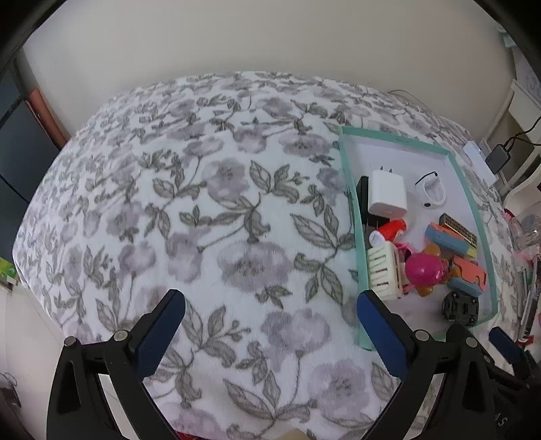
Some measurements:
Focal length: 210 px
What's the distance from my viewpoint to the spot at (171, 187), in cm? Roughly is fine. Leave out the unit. 27
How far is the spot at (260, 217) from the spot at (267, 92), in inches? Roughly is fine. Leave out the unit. 12
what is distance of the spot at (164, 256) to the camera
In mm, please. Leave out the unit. 223
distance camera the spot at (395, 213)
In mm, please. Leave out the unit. 189
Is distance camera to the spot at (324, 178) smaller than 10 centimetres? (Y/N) N
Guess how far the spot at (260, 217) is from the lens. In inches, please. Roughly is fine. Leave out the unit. 9
